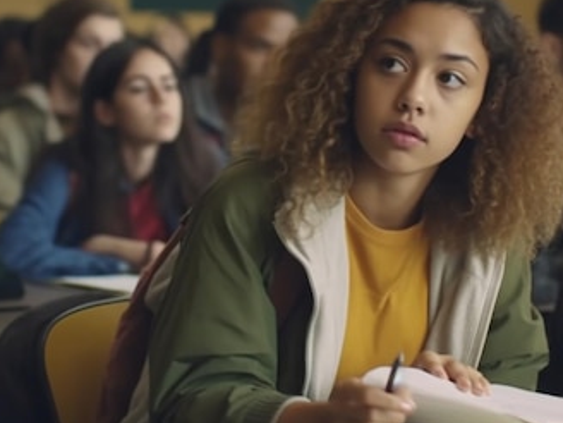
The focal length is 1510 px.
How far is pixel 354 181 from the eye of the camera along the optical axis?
225 centimetres

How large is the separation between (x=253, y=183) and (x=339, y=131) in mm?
154

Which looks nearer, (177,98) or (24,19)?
(177,98)

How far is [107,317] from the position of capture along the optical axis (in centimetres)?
233

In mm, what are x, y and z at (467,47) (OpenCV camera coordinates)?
(272, -239, 2204)

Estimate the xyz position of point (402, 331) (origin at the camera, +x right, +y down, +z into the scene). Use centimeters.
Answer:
(18, 18, 224)

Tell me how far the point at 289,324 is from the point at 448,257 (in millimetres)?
276

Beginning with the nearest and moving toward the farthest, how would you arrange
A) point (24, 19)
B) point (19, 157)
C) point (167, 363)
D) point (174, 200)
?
point (167, 363) → point (174, 200) → point (19, 157) → point (24, 19)

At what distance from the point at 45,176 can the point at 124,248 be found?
40 centimetres

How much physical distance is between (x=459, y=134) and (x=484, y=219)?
136 mm

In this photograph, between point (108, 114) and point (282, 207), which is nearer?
point (282, 207)

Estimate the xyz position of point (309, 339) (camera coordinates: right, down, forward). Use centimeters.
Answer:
(4, 18, 213)

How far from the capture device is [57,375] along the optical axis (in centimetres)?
225

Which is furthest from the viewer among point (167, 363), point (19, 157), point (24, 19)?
point (24, 19)

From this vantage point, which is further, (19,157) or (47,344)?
(19,157)

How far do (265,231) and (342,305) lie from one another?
0.51ft

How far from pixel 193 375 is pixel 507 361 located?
529mm

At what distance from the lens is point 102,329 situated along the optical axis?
2317 millimetres

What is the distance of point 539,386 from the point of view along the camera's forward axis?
2752 mm

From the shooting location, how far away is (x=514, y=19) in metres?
2.30

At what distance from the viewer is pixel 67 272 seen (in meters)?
3.80

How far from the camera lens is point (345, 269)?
2170mm

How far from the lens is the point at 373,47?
2.21 meters
